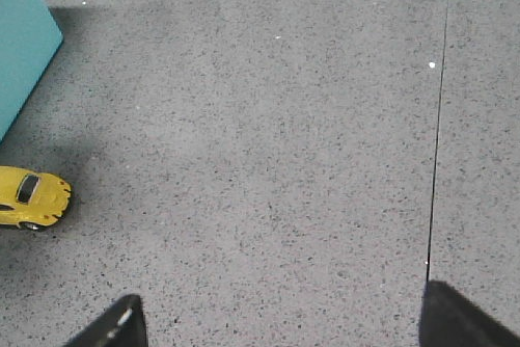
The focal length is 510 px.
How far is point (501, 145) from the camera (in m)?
0.381
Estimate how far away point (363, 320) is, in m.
0.331
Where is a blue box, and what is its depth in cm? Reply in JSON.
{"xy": [5, 36], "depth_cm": 47.5}
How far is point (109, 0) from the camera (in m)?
0.585
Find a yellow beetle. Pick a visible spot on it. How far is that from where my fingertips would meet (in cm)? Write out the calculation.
Where the fingertips would meet: at (291, 326), depth ≈ 11.7 cm
Yellow beetle: at (19, 197), depth ≈ 40.4 cm
Forward = object depth − fingertip depth = 40.4 − 11.7 = 28.7 cm
Right of the fingertips ≈ -20.6 cm
Down from the fingertips ≈ -2.3 cm
Straight-line distance = √(forward² + right² + down²) = √(28.7² + (-20.6)² + (-2.3)²) = 35.4 cm
